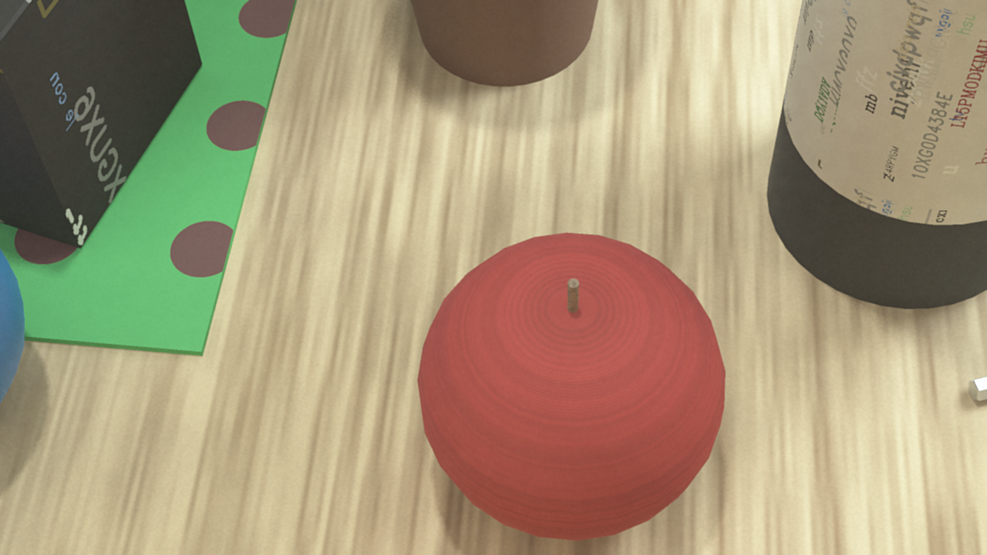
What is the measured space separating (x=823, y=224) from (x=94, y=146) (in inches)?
8.10

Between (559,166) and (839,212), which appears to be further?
(559,166)

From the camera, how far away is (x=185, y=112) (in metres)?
0.47

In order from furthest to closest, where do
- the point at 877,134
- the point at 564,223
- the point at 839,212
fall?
the point at 564,223
the point at 839,212
the point at 877,134

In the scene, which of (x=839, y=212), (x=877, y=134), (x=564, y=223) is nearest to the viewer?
(x=877, y=134)

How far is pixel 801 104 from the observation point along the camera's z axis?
0.39 meters

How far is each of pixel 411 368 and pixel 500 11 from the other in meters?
0.11

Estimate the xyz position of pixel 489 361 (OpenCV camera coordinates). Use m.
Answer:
(-0.001, 0.019, 0.343)

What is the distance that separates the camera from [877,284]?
417mm

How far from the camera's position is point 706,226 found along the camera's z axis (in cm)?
44.1

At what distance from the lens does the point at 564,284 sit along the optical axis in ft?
1.14

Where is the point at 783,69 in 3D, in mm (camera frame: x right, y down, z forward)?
(91, -65, 475)

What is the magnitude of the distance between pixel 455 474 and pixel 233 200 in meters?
0.13

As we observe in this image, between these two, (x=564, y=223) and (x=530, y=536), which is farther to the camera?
(x=564, y=223)

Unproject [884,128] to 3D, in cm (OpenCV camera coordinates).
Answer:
(9.5, -3.6, 36.8)

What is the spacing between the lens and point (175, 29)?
0.46 metres

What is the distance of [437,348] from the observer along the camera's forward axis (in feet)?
1.17

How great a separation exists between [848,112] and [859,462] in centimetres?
9.3

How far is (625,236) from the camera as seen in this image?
440 millimetres

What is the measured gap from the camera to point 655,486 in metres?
0.35

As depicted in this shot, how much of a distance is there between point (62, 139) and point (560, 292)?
0.15 meters

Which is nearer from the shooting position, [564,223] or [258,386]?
[258,386]

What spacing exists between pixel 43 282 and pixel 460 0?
0.478 ft
